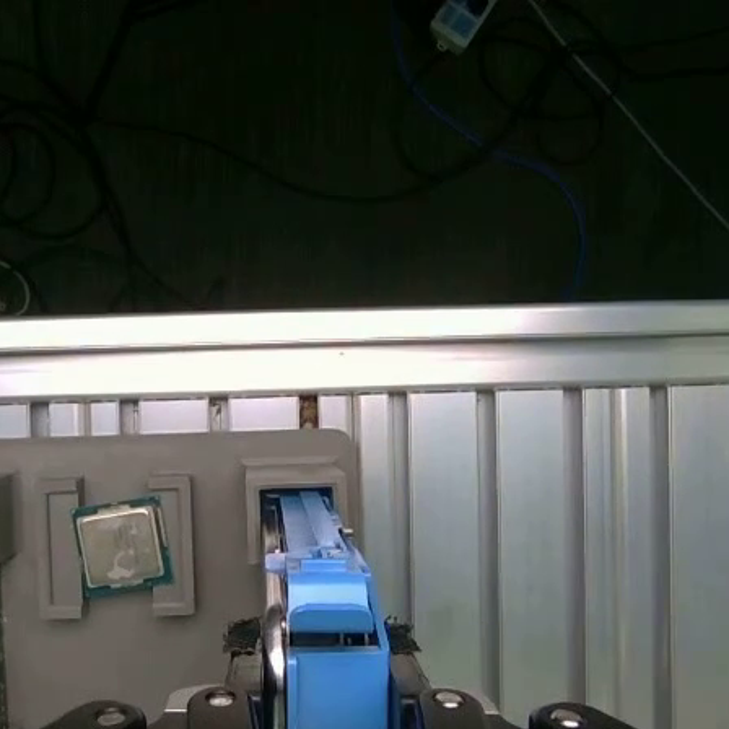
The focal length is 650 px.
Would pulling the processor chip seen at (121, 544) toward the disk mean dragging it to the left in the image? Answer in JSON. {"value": "no"}
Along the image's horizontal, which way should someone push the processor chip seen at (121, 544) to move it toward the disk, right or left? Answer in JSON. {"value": "right"}
